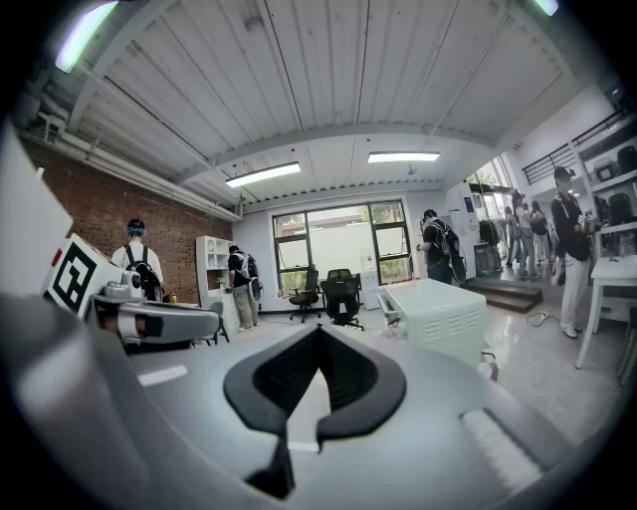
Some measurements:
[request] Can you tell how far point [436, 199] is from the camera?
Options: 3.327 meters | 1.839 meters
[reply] 3.327 meters
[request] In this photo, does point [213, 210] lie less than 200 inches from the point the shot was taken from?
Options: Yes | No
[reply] Yes
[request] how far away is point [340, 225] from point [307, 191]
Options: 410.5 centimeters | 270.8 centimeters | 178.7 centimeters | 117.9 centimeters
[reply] 117.9 centimeters
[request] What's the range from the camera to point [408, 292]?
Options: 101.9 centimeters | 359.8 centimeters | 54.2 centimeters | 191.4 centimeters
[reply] 54.2 centimeters
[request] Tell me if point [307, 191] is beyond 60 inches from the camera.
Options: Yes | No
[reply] Yes
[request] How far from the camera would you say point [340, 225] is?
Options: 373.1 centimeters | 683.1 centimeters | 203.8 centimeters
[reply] 373.1 centimeters
